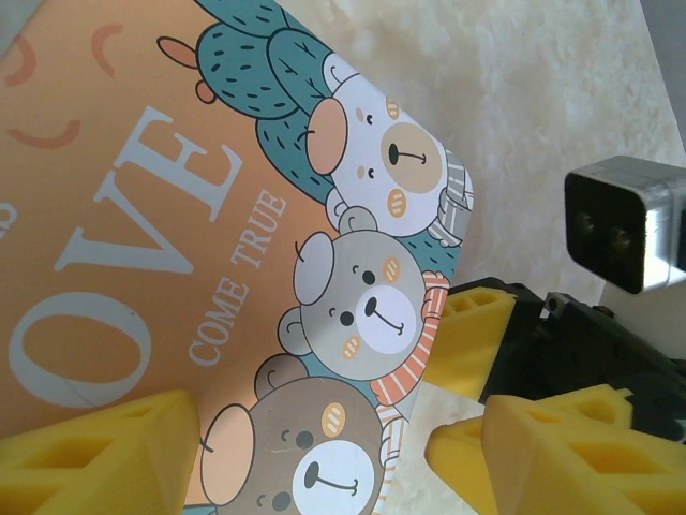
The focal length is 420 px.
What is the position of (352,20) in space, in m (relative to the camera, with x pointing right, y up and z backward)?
(0.008, 0.122, -0.213)

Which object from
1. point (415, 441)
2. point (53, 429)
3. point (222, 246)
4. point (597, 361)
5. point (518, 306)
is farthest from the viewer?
point (415, 441)

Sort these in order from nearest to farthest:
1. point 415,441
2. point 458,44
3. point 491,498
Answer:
point 491,498 < point 415,441 < point 458,44

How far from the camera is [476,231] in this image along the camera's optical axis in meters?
0.259

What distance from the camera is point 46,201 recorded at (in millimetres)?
86

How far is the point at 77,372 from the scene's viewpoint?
0.282ft

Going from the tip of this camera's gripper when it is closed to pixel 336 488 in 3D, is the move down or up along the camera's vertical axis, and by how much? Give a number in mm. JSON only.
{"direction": "down", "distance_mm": 30}

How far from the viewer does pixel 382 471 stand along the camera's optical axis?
12.6 cm

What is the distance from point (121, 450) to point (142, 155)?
0.062m

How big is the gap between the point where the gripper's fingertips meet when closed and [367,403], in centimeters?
3.3

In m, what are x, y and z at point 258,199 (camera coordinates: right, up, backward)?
(-0.020, 0.016, -0.110)

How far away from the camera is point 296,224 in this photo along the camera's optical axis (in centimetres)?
11.5

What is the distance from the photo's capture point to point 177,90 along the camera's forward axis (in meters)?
0.100

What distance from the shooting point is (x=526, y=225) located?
0.944 feet

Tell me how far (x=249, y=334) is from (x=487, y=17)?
10.75 inches

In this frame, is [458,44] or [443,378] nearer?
[443,378]

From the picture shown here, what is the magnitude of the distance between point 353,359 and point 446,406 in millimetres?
140

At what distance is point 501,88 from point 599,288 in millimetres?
181

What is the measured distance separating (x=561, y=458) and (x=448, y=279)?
8.4cm

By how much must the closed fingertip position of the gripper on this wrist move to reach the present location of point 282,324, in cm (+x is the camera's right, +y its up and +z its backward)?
(-1.5, 1.8, -1.8)

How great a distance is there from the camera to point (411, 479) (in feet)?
0.728

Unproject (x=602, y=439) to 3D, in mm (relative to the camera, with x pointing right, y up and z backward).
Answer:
(45, -30, -71)

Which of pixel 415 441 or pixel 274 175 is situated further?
pixel 415 441

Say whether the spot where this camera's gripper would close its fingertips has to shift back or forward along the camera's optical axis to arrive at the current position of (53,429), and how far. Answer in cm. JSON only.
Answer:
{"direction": "back", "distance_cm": 2.2}

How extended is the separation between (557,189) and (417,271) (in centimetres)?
23.0

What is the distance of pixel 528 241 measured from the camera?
0.288 m

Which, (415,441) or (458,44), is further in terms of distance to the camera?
(458,44)
